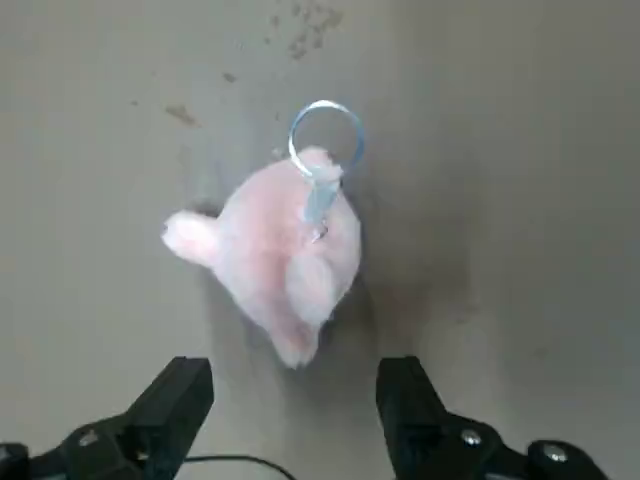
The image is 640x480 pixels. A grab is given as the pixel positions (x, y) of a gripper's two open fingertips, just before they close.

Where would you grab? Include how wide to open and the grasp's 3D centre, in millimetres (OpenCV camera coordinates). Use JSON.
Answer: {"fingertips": [[226, 307], [357, 188]], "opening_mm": 86, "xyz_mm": [-15, 2, 188]}

